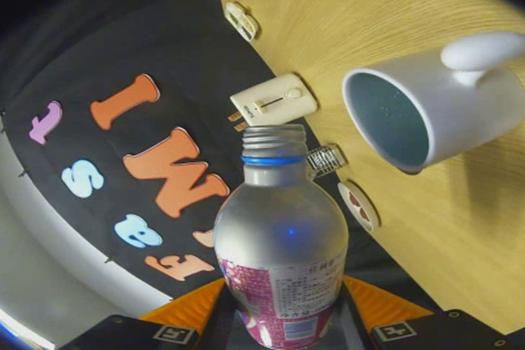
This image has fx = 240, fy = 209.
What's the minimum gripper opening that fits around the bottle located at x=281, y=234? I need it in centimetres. 6.2 centimeters
